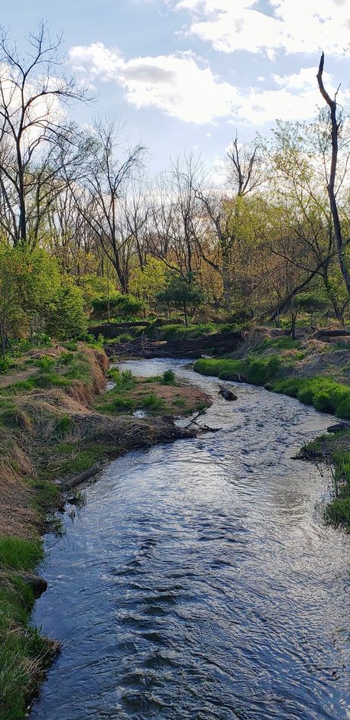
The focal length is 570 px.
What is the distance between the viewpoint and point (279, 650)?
544cm

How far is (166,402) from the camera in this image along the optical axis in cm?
1664

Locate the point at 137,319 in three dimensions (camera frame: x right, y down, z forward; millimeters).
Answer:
(-2661, -2975, 41369)

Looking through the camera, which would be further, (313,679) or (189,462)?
(189,462)

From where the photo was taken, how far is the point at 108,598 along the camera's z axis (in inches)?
256

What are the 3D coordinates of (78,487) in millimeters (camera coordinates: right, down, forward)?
(-1712, 2255, 10313)

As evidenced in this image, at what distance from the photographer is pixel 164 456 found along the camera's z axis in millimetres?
12214

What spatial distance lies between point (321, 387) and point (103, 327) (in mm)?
21674

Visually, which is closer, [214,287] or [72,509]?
[72,509]

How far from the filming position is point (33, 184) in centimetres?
3390

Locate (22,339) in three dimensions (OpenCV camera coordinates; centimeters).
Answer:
(-589, -80, 2240)

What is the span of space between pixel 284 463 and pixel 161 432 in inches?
137

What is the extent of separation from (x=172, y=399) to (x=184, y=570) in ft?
32.7

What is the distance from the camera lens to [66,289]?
91.0ft

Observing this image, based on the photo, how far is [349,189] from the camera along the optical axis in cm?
3142

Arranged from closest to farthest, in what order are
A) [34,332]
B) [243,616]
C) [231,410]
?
[243,616]
[231,410]
[34,332]

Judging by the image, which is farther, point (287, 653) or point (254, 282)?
point (254, 282)

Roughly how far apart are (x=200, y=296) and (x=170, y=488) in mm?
26851

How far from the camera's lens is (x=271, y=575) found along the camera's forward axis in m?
6.81

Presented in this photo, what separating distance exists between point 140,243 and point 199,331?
38.3 meters

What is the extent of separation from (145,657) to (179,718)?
85cm

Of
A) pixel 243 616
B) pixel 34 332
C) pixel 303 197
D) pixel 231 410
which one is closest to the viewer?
pixel 243 616

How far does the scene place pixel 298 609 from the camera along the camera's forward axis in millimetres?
6058
